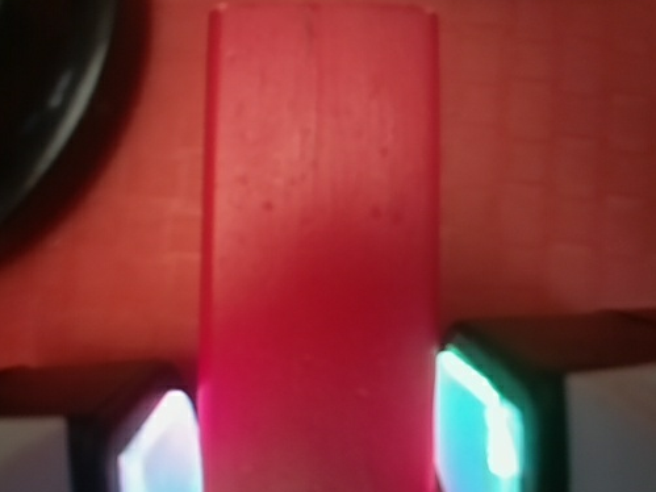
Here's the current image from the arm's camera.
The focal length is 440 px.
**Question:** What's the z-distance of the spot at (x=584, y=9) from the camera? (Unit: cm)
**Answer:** Approx. 7.8cm

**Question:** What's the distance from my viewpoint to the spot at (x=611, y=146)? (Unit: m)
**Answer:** Approx. 0.079m

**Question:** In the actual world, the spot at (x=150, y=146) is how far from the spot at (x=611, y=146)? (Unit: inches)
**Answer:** Approx. 3.3in

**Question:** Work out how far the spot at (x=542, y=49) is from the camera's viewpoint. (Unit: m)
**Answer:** Approx. 0.078m

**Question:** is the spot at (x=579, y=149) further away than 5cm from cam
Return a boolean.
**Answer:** True

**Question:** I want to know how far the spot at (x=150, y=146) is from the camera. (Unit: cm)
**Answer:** Approx. 7.6cm

